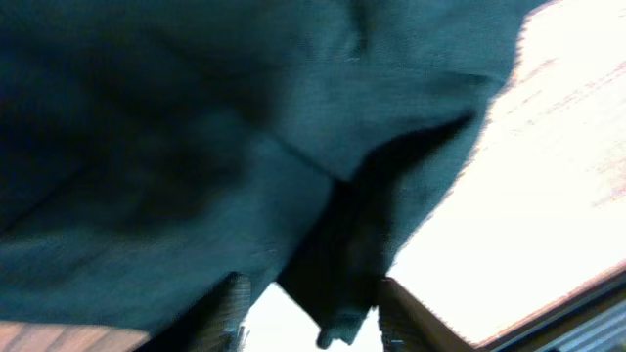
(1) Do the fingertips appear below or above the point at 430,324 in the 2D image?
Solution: above
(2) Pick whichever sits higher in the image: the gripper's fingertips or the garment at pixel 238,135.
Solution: the garment at pixel 238,135
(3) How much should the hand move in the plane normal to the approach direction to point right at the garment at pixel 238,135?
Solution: left by 27 mm and up by 34 mm
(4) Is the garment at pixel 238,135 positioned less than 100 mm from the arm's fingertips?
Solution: yes
